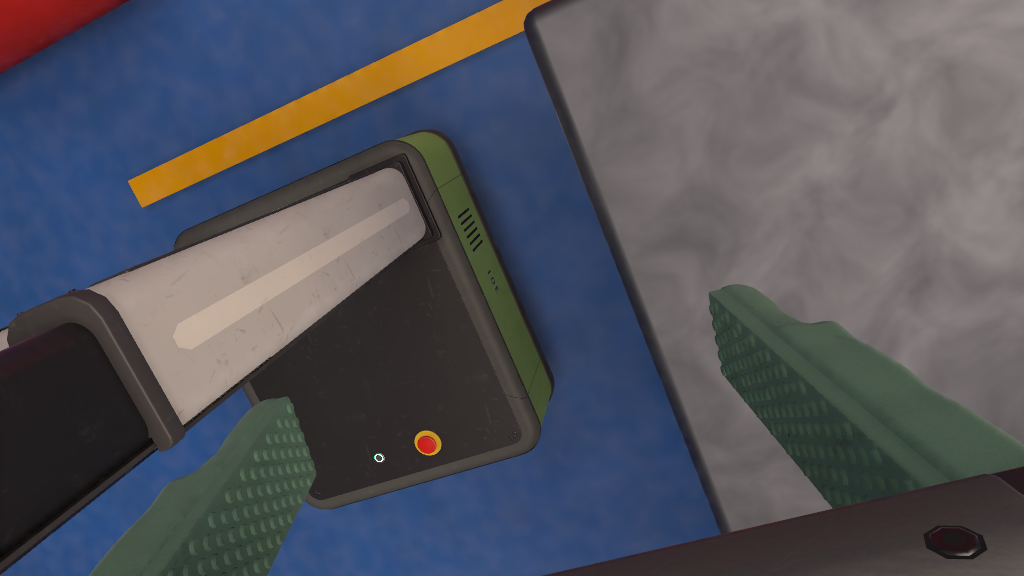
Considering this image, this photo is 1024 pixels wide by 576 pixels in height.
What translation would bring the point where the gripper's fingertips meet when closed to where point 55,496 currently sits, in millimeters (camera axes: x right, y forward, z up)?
(-262, 221, -95)

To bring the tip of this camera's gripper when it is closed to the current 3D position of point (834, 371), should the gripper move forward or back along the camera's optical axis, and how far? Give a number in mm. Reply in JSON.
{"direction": "back", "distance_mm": 65}

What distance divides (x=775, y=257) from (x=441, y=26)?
941mm

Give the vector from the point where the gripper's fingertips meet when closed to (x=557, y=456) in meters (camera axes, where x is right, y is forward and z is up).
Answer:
(0.097, 1.295, -0.329)

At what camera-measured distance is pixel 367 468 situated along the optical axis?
1.244 metres

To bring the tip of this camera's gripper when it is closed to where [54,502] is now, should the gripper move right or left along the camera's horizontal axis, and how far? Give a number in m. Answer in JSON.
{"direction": "left", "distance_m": 0.262}

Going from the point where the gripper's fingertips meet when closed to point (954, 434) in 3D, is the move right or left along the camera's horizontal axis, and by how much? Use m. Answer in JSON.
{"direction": "right", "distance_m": 0.061}

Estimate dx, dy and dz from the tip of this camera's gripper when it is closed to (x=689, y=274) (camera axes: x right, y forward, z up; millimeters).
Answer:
(129, 321, 35)

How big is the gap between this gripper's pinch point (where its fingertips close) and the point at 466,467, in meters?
1.070

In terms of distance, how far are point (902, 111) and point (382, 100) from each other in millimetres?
1025

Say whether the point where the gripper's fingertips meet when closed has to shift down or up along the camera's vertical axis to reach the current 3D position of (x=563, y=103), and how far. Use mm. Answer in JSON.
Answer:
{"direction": "up", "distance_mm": 153}

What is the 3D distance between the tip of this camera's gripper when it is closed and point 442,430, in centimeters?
104.0

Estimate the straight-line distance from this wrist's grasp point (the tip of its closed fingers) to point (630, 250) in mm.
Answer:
339

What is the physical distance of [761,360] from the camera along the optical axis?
14.3 centimetres

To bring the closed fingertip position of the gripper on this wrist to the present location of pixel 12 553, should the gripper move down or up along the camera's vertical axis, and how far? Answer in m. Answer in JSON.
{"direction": "down", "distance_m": 0.116}

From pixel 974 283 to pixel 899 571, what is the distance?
1.636ft

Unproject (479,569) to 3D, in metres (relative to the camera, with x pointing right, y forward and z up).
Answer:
(-0.074, 1.601, -0.642)

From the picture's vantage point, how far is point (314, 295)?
2.336ft

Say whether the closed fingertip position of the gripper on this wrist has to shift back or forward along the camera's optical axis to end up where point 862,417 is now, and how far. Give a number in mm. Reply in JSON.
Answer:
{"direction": "back", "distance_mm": 78}

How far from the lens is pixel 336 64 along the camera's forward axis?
1311mm
